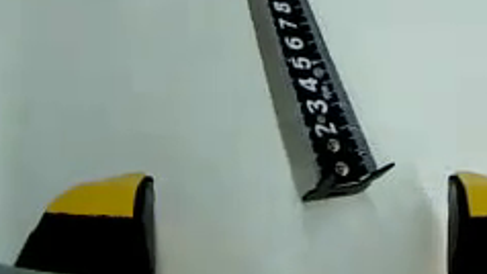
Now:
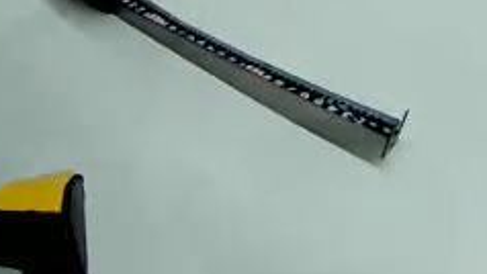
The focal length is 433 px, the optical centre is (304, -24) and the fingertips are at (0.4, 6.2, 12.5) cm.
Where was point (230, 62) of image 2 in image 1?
out of view
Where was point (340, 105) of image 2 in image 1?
[324, 88]
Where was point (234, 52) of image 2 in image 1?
out of view
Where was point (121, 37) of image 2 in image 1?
out of view
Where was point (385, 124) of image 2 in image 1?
[351, 156]
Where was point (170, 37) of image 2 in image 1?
out of view
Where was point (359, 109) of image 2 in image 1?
[341, 110]
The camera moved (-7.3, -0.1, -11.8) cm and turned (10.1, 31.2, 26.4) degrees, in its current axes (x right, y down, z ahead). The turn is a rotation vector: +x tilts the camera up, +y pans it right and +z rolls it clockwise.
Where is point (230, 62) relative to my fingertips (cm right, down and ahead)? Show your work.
Same point in image 1: out of view, so can't triangulate
Depth: about 29.3 cm
Right of the camera: about -5.1 cm
Down from the camera: about 6.0 cm
From the fingertips = (right, down, depth) - fingertips = (-5.1, 6.0, 29.3) - (0.4, 6.2, 12.5) = (-5.5, -0.2, 16.8) cm
Between the fingers? no
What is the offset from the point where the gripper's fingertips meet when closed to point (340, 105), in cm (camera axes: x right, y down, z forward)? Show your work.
Same point in image 1: (324, 88)
Lens distortion: small
Corrected for the turn = (324, 88) rotated by (-10.1, -31.2, -26.4) degrees = (151, 224)
Parallax in x = 151 - 340 = -189 px
Pixels from centre = 151 - 304 = -153 px
Depth = (focal length * move right - pixels from centre * move ahead) / parallax = (433 * (-7.3) - (-153) * (-11.8)) / (-189) = (-3160.9 - 1805.4) / (-189) = -4966.3 / (-189) = 26.3 cm
Right of the camera: about 2.3 cm
Down from the camera: about 8.1 cm
From the fingertips = (right, down, depth) - fingertips = (2.3, 8.1, 26.3) - (0.4, 6.2, 12.5) = (1.9, 1.9, 13.8) cm
Between the fingers? no
